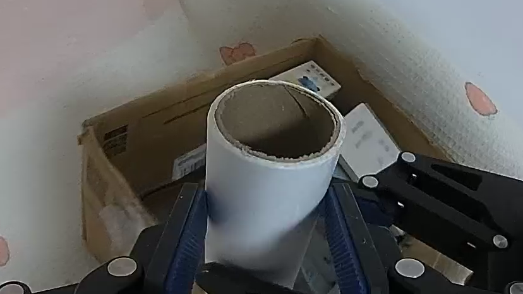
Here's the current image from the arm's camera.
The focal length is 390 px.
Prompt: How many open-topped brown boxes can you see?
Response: There is one open-topped brown box.

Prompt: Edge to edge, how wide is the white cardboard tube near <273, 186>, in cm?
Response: Roughly 3.7 cm

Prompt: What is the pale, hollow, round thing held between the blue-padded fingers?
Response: A white cardboard tube.

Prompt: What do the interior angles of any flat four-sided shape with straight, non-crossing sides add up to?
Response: They add up to 360 degrees.

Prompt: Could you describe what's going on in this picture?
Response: A black gripper with blue ribbed pads is holding a white cardboard tube above an open cardboard box. Inside the box are some smaller white packages, and the box sits on a pale surface with a few pinkish-red patches.

